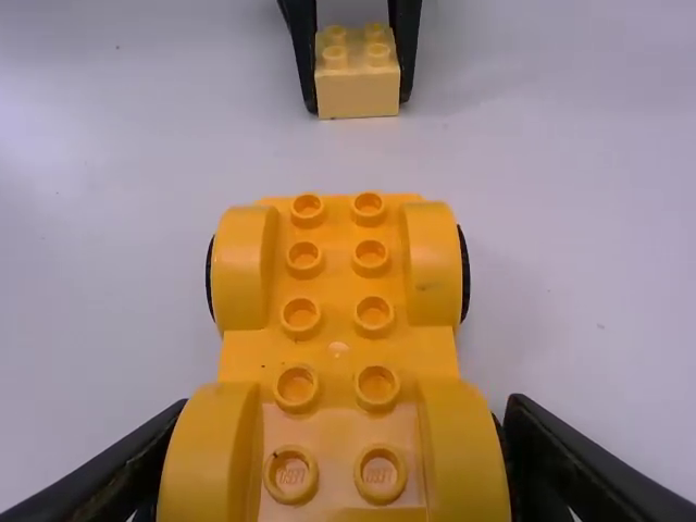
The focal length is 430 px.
Input: Find the gripper displacement, left-right and up-down in the camera view, that aligns it with the yellow wheeled chassis seen at (340, 325). Use a full sentence.
Output: To face the yellow wheeled chassis seen at (340, 325) head-on, the hand should translate 3 millimetres to the left and 20 millimetres up.
Input: how far ahead of the gripper tips is the yellow wheeled chassis seen at (340, 325) along its axis
Use a full sentence.
Output: The remaining forward travel before the fingers are even with the yellow wheeled chassis seen at (340, 325) is 9 millimetres.
